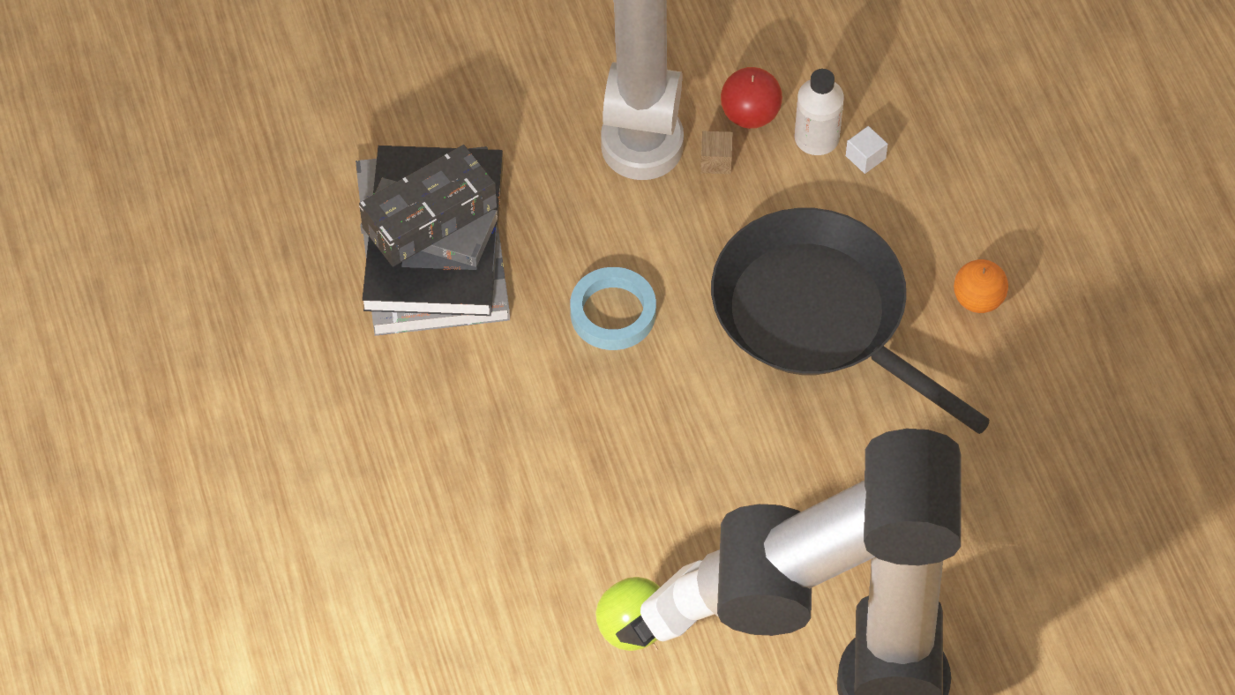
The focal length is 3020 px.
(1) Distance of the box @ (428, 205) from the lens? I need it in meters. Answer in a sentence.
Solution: From the viewpoint of this photo, the box @ (428, 205) is 3.67 m away.
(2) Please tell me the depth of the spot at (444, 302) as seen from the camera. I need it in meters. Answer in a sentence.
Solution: The depth at the spot at (444, 302) is 3.69 m.
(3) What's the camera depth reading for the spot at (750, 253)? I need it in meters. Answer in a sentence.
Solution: From the lens, the spot at (750, 253) is about 3.77 m away.
